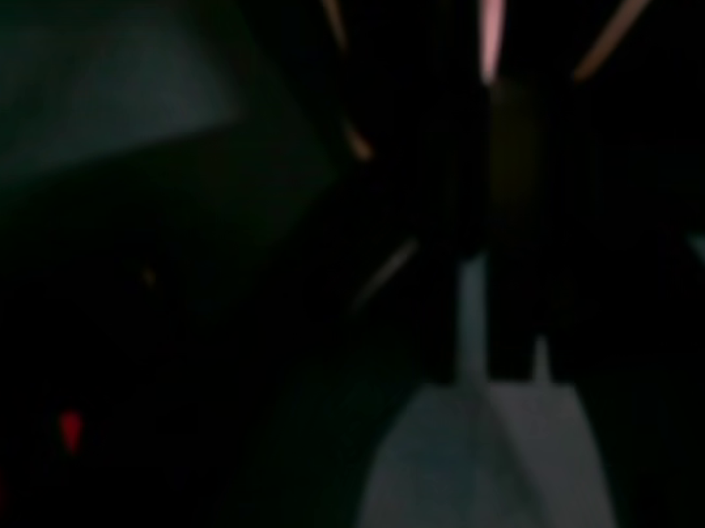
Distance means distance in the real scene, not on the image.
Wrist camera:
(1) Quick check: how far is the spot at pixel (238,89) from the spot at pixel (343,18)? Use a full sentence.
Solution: As the crow flies, the spot at pixel (238,89) to the spot at pixel (343,18) is 2 cm.
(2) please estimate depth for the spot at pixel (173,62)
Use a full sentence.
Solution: The camera is separated from the spot at pixel (173,62) by 12 cm.
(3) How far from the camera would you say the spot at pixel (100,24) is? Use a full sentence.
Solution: The image puts the spot at pixel (100,24) at a depth of 12 cm.
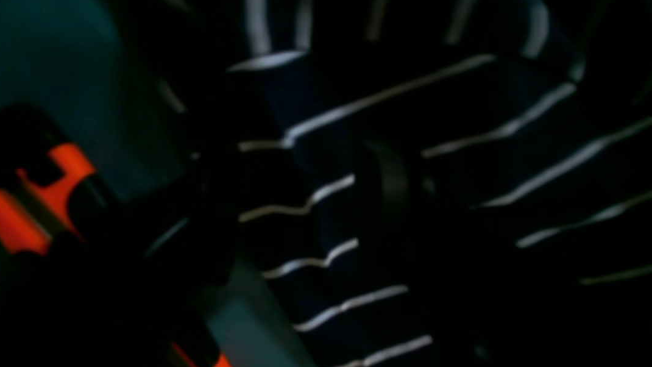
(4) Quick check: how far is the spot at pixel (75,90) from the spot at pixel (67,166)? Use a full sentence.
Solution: As the crow flies, the spot at pixel (75,90) to the spot at pixel (67,166) is 3 cm.
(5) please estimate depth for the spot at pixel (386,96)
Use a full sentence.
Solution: The camera is separated from the spot at pixel (386,96) by 13 cm.
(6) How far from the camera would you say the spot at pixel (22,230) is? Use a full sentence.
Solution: The image puts the spot at pixel (22,230) at a depth of 12 cm.
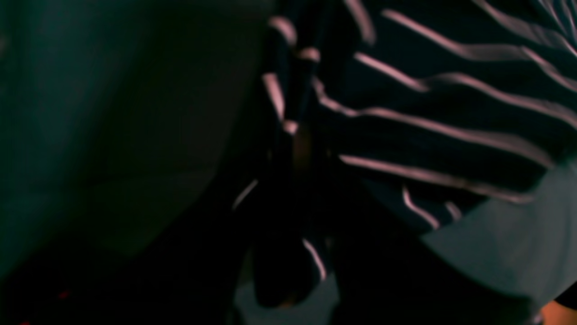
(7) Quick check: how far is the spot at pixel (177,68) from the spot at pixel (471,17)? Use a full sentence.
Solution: As the crow flies, the spot at pixel (177,68) to the spot at pixel (471,17) is 19 cm.
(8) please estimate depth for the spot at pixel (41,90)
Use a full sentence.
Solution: The camera is separated from the spot at pixel (41,90) by 12 cm.
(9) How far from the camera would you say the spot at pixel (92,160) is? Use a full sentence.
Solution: The image puts the spot at pixel (92,160) at a depth of 13 cm.
